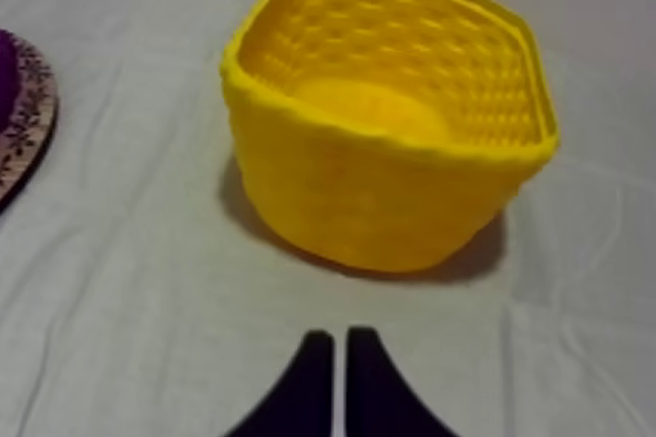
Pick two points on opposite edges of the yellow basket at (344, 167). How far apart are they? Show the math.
Real size ≈ 16.4 cm
Edges: (223, 65), (537, 170)
Apparent size = √((537 − 223)² + (170 − 65)²) = 331 px
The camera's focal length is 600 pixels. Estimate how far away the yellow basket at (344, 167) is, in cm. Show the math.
Depth = focal length × real size ÷ apparent size = 600 × 16.4 ÷ 331 = 29.7 cm
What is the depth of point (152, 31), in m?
0.474
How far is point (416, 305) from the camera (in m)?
0.339
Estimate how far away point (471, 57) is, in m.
0.435
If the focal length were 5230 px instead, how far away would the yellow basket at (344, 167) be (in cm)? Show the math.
Depth = focal length × real size ÷ apparent size = 5230 × 16.4 ÷ 331 = 259.1 cm
